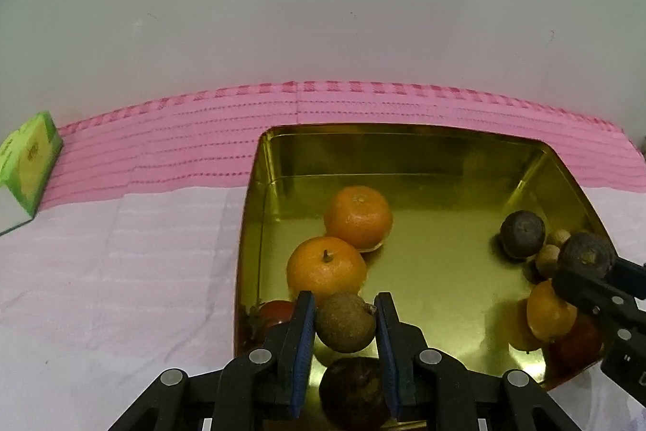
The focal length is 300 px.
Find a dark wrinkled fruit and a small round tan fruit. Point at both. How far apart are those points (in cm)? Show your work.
Dark wrinkled fruit: pixel (523, 232), depth ≈ 17.9 cm
Small round tan fruit: pixel (345, 323), depth ≈ 10.5 cm
Gap across the image ≈ 12.9 cm
Depth gap = 17.9 − 10.5 = 7.4 cm
Straight-line distance = √(gap across the image² + depth gap²) = √(12.9² + 7.4²) = 14.9 cm
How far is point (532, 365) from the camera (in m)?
0.144
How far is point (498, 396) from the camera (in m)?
0.063
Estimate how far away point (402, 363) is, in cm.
7.8
